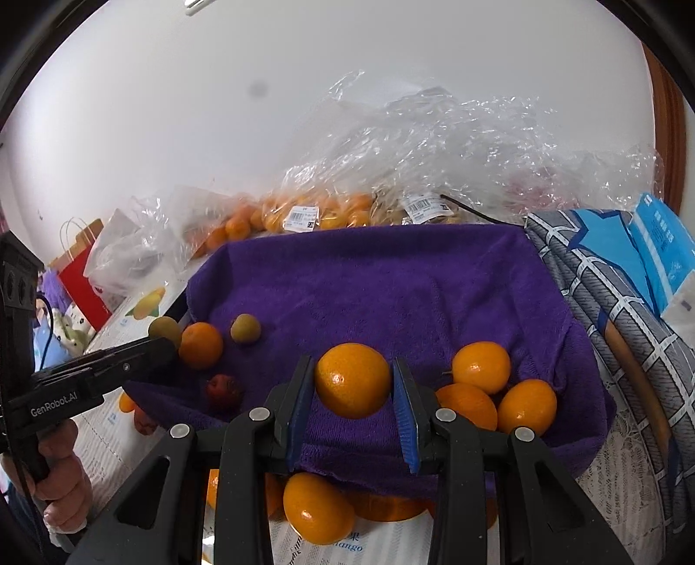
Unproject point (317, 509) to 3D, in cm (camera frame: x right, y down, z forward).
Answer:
(-1.5, 9.4, 8.9)

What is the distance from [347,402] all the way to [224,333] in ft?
0.533

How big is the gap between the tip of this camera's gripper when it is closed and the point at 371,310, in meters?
0.089

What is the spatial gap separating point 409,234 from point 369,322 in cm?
9.7

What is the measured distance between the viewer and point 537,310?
0.152m

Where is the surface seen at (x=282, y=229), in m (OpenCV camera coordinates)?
(-0.099, -0.095, 0.364)

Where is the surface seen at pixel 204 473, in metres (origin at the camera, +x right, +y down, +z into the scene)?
(-0.047, 0.056, 0.062)

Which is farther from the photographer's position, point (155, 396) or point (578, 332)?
point (155, 396)

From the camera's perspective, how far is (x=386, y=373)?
4.40 inches

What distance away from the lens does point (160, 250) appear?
0.952ft

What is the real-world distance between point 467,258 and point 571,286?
100 millimetres

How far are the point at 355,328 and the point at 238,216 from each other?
30.2 centimetres

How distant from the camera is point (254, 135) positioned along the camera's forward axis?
0.378 meters

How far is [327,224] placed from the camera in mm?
314

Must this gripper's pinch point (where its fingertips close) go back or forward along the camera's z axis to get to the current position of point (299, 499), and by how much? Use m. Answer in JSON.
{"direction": "back", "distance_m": 0.035}

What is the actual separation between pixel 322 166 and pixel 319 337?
0.898ft

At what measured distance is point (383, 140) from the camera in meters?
0.325

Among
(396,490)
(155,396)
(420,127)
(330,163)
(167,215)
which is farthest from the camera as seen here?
(330,163)

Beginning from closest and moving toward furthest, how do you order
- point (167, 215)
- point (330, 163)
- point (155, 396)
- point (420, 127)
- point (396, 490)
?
point (396, 490)
point (155, 396)
point (167, 215)
point (420, 127)
point (330, 163)

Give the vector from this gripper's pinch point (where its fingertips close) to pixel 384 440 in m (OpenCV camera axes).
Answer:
(0.016, 0.042, 0.002)

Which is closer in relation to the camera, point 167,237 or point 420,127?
point 167,237

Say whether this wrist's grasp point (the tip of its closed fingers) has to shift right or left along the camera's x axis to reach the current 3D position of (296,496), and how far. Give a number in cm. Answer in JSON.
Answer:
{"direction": "left", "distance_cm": 2.7}

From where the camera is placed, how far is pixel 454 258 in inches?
9.17

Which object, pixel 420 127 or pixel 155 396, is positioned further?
pixel 420 127

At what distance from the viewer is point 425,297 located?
0.211 m

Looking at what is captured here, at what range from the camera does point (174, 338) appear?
0.516 feet

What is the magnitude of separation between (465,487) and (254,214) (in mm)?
434
